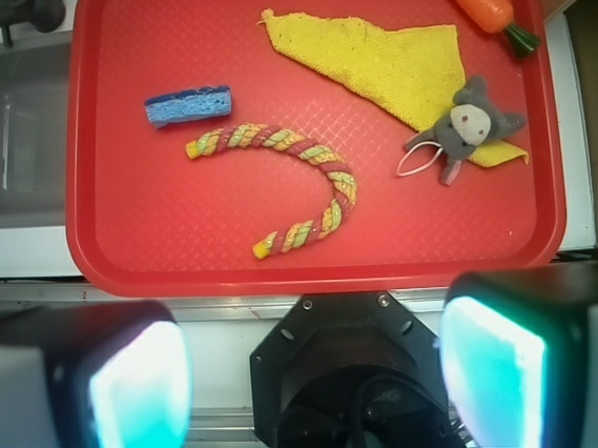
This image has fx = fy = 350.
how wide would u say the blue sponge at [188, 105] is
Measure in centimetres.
Just about 2.3 centimetres.
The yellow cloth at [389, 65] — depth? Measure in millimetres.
It's about 284 millimetres away.
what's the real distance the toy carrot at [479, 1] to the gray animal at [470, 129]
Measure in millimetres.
approx 125 millimetres
